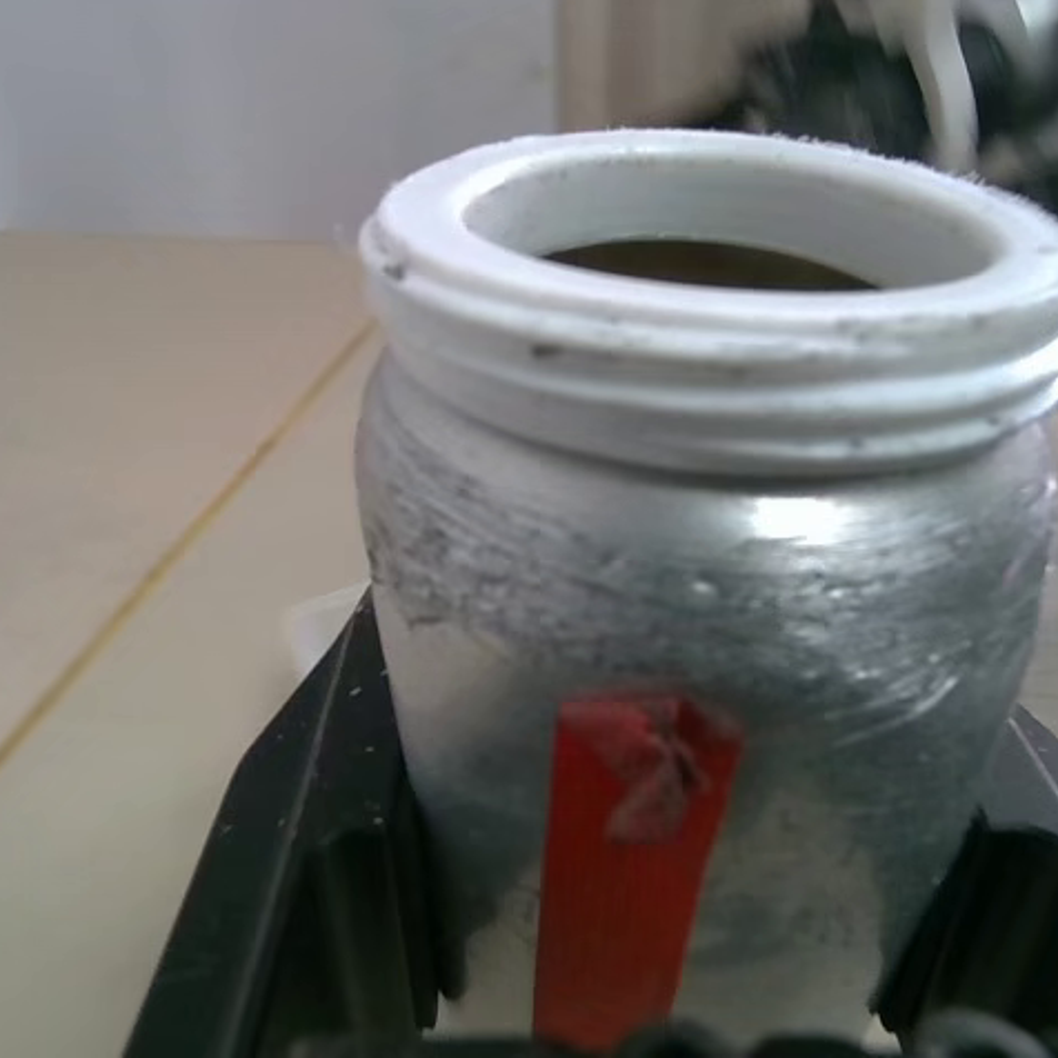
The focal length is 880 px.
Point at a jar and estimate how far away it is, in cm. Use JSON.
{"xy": [547, 434], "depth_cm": 5.1}
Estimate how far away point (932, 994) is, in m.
0.07
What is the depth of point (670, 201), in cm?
6.6
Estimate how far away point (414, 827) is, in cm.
6.3
